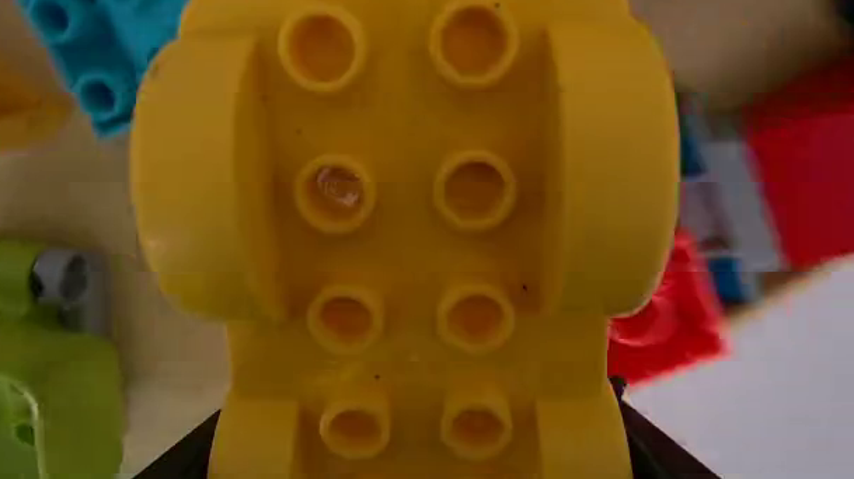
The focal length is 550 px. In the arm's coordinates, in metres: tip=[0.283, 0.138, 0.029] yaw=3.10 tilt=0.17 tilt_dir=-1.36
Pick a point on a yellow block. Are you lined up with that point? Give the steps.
Yellow block: pixel (405, 243)
Where the gripper would land: (420, 430)
Offset right in the image ≈ -0.001 m
Offset up in the image ≈ 0.038 m
Image right, in the arm's axes = (cos(yaw), sin(yaw)) = (cos(3.10), sin(3.10)) = (-0.999, 0.042)
Image up, in the arm's axes = (-sin(yaw), cos(yaw)) = (-0.042, -0.999)
Move = offset right × image right + offset up × image up = -0.001 × (-0.999, 0.042) + 0.038 × (-0.042, -0.999) = (-0.001, -0.038) m
New position = tip + move = (0.283, 0.138) + (-0.001, -0.038) = (0.282, 0.100) m
Distance to move = √((-0.001)² + (-0.038)²) = 0.038 m
Lined up (within 0.02 m)? 0.038 ≥ 0.02, so no
